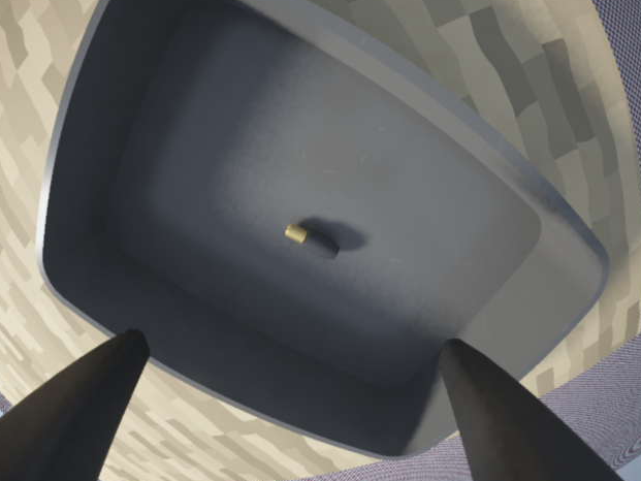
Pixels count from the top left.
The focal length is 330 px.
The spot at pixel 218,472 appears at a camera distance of 40 centimetres.
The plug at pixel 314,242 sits 21 centimetres from the camera.
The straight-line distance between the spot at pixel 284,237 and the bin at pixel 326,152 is 7 centimetres.
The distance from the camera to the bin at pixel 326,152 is 20 centimetres.
